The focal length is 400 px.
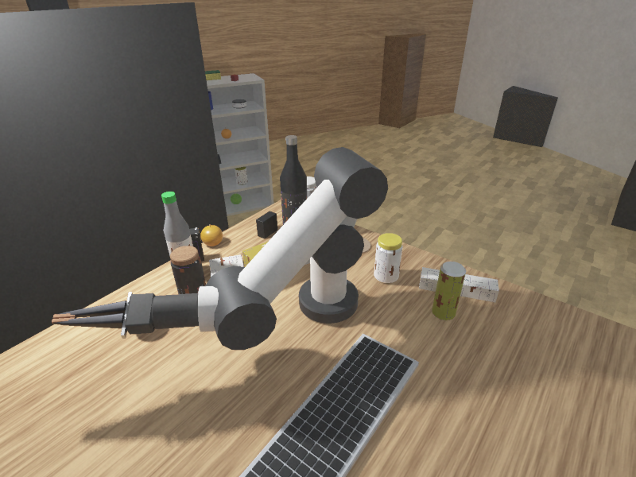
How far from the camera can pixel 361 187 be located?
0.75m

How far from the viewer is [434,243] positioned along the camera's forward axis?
2.34 meters

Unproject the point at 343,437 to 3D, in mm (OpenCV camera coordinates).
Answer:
(41, 330, 663)

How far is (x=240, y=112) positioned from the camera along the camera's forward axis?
2327 millimetres

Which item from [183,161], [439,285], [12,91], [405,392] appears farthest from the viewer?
[183,161]

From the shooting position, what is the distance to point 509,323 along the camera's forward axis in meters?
0.90

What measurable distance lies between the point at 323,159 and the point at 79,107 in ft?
2.56

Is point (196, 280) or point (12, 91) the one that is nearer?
point (196, 280)

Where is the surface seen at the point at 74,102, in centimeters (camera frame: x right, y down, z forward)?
(-67.7, -37.7, 111.1)

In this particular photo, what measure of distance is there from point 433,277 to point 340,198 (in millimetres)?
379

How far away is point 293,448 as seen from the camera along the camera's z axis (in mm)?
648

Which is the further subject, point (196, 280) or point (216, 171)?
point (216, 171)

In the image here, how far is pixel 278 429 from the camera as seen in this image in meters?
0.69

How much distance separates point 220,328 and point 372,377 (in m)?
0.30

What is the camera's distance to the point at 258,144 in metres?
2.67

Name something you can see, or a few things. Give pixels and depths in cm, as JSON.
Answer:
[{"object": "box", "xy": [470, 285], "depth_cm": 95.5}, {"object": "bottle", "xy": [292, 181], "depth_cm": 109.6}, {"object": "can", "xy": [448, 290], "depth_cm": 85.9}]

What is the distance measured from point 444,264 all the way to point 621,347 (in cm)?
40.5

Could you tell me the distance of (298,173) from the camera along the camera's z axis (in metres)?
1.10
